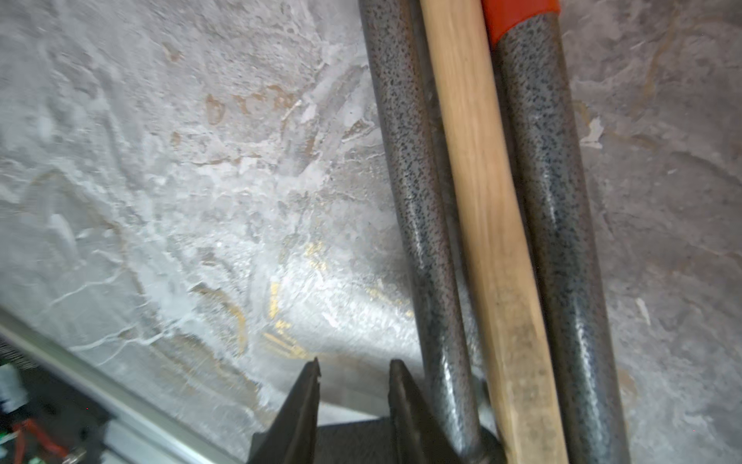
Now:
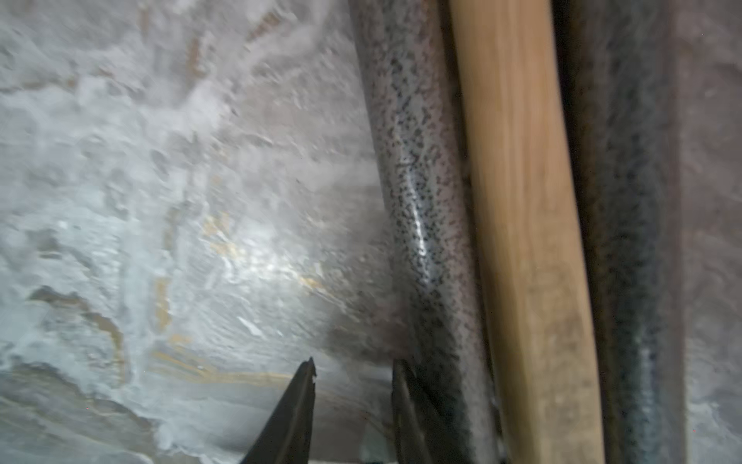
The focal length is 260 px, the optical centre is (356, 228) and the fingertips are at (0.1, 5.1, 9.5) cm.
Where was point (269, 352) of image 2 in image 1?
[342, 339]
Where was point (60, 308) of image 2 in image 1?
[209, 298]
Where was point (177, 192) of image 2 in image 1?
[291, 227]
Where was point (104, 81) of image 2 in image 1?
[255, 160]
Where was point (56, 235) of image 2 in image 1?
[214, 251]
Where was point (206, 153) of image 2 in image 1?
[312, 204]
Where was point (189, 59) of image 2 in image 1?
[307, 148]
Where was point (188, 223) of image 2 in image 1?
[296, 247]
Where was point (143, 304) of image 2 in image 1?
[261, 299]
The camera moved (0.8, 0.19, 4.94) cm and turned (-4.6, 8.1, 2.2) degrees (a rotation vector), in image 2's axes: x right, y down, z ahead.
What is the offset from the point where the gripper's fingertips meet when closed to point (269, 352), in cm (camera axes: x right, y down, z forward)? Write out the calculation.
In image 1: (342, 339)
Lens distortion: small
With the camera's turn undone = (342, 339) rotated by (4.6, -8.1, -2.2) degrees = (309, 318)
Parallax in x = 309 − 269 = 40 px
Pixels from centre = 309 − 356 = -47 px
Depth = (focal length × move right − pixels from centre × move ahead) ÷ parallax = (260 × 0.8 − (-47) × 4.94) ÷ 40 = (208 − (-232.18)) ÷ 40 = 440.18 ÷ 40 = 11.0 cm
Right of the camera ≈ -3.7 cm
Down from the camera ≈ 4.9 cm
From the fingertips = (right, down, depth) − fingertips = (-3.7, 4.9, 11.0) − (0.1, 5.1, 9.5) = (-3.8, -0.2, 1.5) cm
Between the fingers? maybe
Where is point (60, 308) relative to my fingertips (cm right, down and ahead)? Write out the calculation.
In image 1: (209, 298)
Lens distortion: small
With the camera's turn undone = (209, 298) rotated by (4.6, -8.1, -2.2) degrees = (162, 288)
Parallax in x = 162 − 60 = 102 px
Pixels from centre = 162 − 356 = -194 px
Depth = (focal length × move right − pixels from centre × move ahead) ÷ parallax = (260 × 0.8 − (-194) × 4.94) ÷ 102 = (208 − (-958.36)) ÷ 102 = 1166.36 ÷ 102 = 11.4 cm
Right of the camera ≈ -13.1 cm
Down from the camera ≈ 3.3 cm
From the fingertips = (right, down, depth) − fingertips = (-13.1, 3.3, 11.4) − (0.1, 5.1, 9.5) = (-13.2, -1.8, 1.9) cm
Between the fingers? no
